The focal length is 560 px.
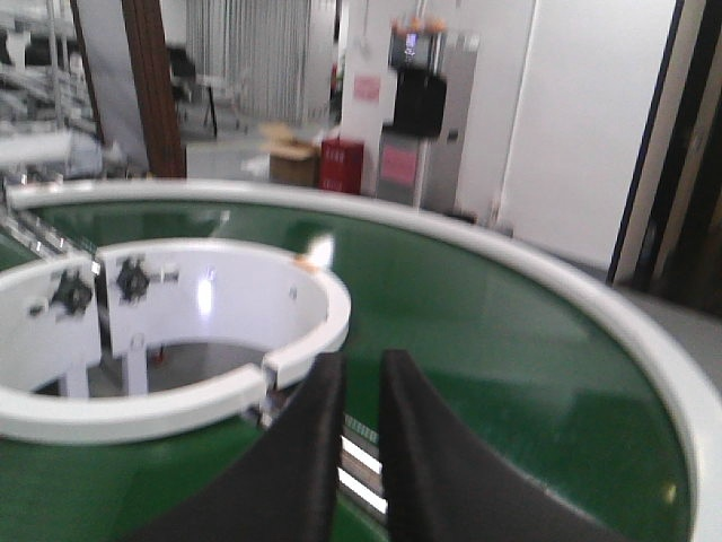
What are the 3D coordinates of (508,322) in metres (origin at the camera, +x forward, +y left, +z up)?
(1.055, -0.281, -0.130)

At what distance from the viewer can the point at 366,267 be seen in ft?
4.181

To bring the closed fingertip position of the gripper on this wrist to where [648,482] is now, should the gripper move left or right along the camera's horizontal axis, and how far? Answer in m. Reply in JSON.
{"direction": "right", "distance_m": 0.343}

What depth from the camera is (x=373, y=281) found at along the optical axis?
46.93 inches

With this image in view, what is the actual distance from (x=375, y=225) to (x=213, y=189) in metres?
0.522

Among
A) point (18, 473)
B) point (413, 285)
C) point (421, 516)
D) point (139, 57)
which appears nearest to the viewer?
point (421, 516)

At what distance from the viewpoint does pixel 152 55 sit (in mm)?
1951

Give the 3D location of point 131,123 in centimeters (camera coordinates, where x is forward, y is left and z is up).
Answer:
(209.7, 85.0, 48.4)

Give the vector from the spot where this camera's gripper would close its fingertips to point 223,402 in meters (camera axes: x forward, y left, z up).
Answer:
(0.590, 0.172, -0.159)

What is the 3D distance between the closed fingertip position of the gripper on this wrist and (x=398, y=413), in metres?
0.032

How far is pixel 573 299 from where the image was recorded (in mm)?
1147

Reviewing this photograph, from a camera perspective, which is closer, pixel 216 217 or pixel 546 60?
pixel 216 217

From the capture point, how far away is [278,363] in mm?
784

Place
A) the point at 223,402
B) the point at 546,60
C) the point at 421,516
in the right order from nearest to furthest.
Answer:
1. the point at 421,516
2. the point at 223,402
3. the point at 546,60

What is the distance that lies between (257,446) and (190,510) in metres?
0.023

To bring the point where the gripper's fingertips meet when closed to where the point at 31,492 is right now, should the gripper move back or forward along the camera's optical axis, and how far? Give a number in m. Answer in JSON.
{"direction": "forward", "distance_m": 0.465}

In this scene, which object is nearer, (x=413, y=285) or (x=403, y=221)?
(x=413, y=285)

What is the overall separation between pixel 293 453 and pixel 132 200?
1.672m

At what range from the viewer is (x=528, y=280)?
4.127 ft

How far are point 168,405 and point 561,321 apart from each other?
732 mm

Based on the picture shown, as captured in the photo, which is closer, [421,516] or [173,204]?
[421,516]

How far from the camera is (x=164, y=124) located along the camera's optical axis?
2.046m

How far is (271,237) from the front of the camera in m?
1.420

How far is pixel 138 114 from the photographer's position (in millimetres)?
2028

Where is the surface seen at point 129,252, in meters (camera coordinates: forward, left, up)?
(1.139, 0.466, 0.002)

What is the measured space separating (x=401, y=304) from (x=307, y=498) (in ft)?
3.386

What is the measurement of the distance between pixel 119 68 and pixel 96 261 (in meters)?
1.220
